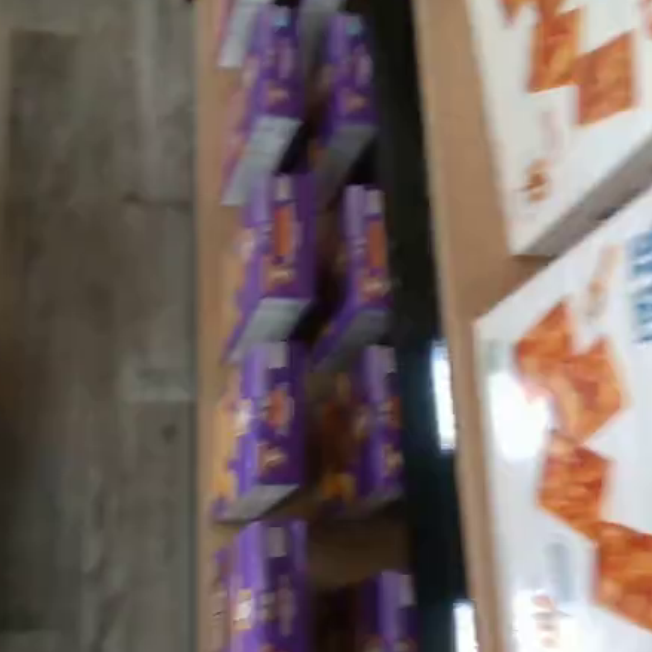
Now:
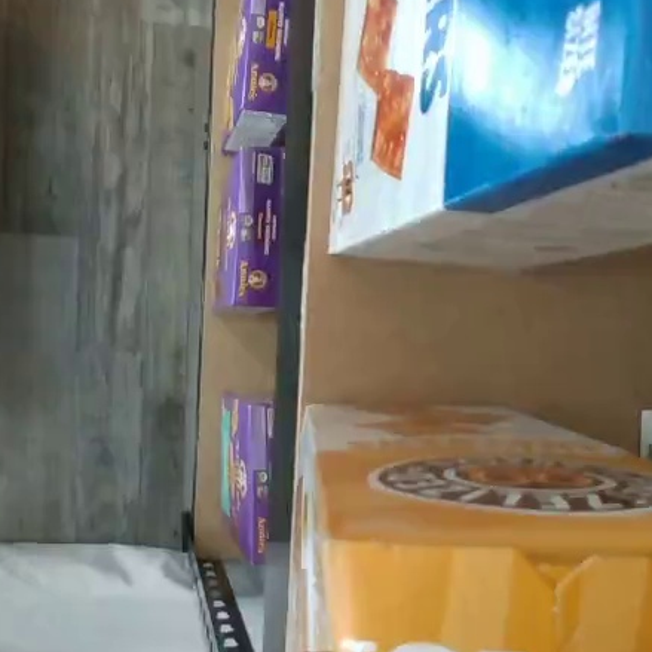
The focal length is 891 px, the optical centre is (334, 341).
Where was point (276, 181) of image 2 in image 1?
[291, 554]
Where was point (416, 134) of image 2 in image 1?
out of view
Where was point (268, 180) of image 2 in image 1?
[281, 553]
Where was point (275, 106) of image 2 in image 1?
[282, 480]
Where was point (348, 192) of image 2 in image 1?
[548, 627]
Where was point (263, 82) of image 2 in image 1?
[269, 459]
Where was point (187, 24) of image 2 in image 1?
[167, 400]
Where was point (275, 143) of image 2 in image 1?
[270, 511]
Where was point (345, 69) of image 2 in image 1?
[505, 499]
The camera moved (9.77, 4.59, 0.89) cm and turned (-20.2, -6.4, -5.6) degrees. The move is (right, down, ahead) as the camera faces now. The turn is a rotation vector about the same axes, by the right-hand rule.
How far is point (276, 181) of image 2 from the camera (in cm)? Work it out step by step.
In image 1: (291, 554)
Lens distortion: small
Corrected for the turn = (291, 554) rotated by (20.2, 6.4, 5.6) degrees = (387, 235)
Shift in x = 387 - 276 = 111 px
Pixels from centre = 387 - 334 = 53 px
Depth = (focal length × move right - pixels from centre × move ahead) / shift = (891 × 9.77 - 53 × 0.89) / 111 = (8705.07 - 47.17) / 111 = 8657.9 / 111 = 78.0 cm
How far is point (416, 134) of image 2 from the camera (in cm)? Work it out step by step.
In image 1: out of view, so can't triangulate
Estimated depth ≈ 22.6 cm
